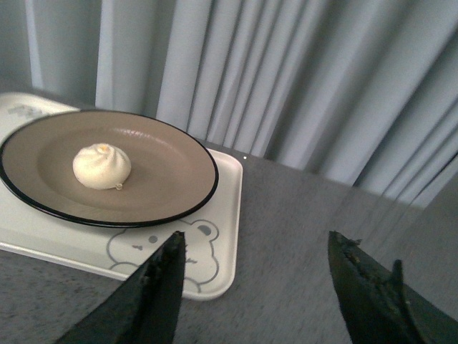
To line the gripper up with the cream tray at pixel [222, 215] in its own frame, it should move 18 millimeters to the left and 157 millimeters down.
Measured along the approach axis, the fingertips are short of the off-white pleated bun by 185 millimeters.
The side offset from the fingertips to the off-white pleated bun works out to 141 millimeters to the left.
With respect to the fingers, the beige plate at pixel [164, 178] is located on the left.
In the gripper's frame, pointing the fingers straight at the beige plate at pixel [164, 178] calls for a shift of 92 millimeters to the left and 118 millimeters down.
